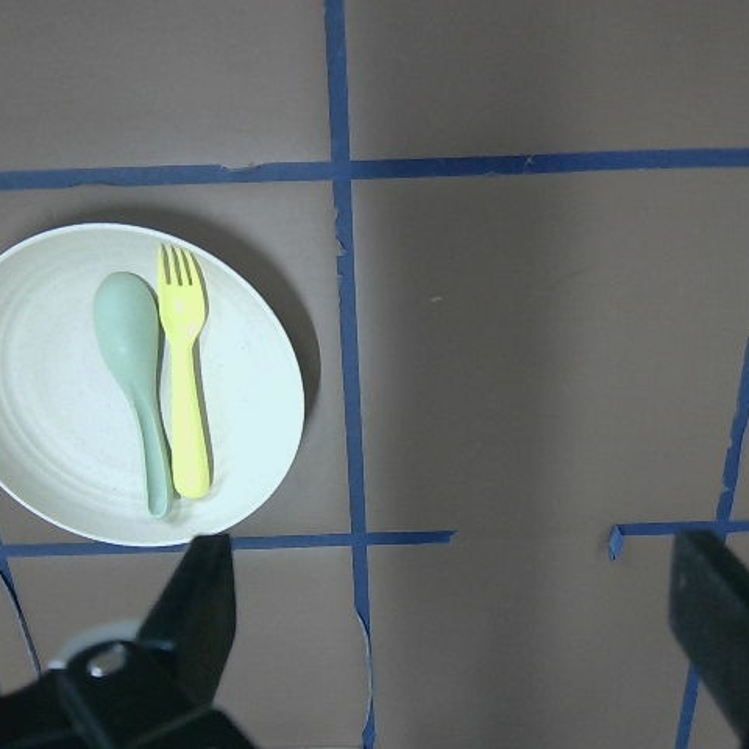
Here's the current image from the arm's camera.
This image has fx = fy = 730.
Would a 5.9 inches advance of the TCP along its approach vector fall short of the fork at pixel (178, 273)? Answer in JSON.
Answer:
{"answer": true}
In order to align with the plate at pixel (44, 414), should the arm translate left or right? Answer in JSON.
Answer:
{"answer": "left"}
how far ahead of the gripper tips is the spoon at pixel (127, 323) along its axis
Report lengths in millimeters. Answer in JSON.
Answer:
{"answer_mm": 259}
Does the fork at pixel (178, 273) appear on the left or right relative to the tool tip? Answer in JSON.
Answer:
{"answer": "left"}
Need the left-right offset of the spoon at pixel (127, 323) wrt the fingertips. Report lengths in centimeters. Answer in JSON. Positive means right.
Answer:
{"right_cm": -17}
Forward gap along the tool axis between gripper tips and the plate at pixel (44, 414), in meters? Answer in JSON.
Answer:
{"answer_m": 0.27}
